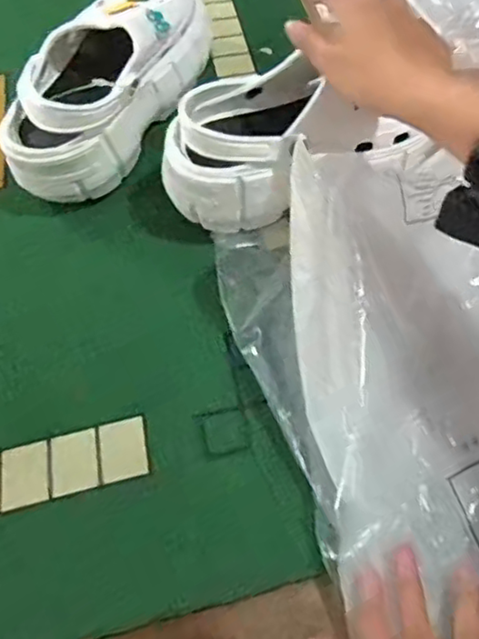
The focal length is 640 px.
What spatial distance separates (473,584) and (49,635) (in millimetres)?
246

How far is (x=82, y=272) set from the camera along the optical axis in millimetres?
520

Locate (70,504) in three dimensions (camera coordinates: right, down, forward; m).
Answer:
(-0.103, 0.112, 0.443)

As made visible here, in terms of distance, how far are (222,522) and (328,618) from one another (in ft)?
0.279

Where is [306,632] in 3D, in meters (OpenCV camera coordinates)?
(0.041, 0.177, 0.398)

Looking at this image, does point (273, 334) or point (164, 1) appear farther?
point (164, 1)

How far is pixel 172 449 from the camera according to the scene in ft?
1.486

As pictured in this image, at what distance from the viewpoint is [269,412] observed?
446 millimetres

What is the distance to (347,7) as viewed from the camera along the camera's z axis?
1.327ft

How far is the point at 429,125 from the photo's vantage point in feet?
1.182

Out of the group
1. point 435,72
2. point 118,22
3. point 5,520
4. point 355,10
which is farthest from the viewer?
point 118,22

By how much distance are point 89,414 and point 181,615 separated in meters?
0.137

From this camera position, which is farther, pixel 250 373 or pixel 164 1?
pixel 164 1

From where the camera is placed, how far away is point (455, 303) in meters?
0.461

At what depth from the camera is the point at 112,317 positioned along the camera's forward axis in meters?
0.501

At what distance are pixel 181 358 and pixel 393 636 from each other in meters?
0.219

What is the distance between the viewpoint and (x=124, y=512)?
1.450ft

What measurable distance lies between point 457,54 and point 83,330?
44.1cm

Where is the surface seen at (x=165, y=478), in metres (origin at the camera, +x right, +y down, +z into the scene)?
(-0.045, 0.100, 0.447)

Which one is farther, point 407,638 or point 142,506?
point 142,506

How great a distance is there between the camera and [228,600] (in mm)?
417

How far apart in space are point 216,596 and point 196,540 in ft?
0.112

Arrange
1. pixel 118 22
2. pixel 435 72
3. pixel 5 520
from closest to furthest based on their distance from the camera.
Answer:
pixel 435 72
pixel 5 520
pixel 118 22
